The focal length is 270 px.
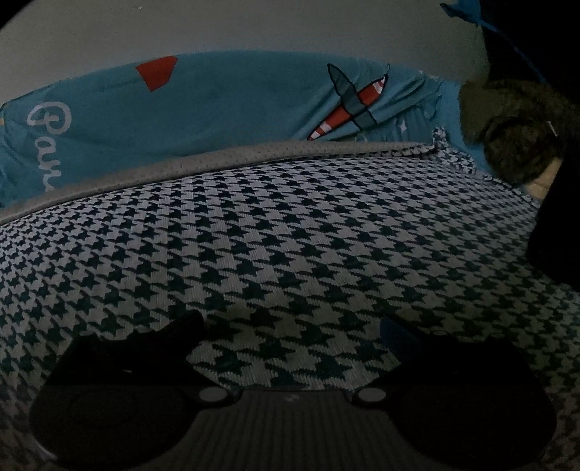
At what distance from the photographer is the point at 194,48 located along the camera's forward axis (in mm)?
336

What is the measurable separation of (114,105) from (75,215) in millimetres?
160

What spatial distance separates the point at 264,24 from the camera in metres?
0.35

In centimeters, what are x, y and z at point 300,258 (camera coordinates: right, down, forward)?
(0.6, 0.6, 19.7)

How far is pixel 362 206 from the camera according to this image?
0.847 ft

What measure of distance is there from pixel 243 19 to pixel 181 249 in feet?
1.38

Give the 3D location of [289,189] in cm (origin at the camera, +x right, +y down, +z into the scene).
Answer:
(-0.3, -6.4, 28.0)

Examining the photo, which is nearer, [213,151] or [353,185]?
[353,185]

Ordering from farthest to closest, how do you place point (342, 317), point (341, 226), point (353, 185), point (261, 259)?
point (353, 185) → point (341, 226) → point (261, 259) → point (342, 317)

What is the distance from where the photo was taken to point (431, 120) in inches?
17.88

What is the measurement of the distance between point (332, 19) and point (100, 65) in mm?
435

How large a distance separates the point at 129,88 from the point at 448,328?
433 mm

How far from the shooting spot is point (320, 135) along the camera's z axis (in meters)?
0.39

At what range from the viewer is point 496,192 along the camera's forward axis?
330mm

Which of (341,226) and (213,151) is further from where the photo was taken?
(213,151)

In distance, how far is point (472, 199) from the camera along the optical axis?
0.970ft

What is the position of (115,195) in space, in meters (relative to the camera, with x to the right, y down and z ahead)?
(-0.206, -0.064, 0.263)

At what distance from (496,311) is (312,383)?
14.6 centimetres

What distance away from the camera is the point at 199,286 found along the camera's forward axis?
17.1 cm

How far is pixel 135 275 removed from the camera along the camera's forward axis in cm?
17.4

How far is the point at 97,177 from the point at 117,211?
0.11m

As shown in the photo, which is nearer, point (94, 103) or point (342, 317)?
point (342, 317)

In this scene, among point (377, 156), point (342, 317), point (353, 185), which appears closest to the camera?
point (342, 317)
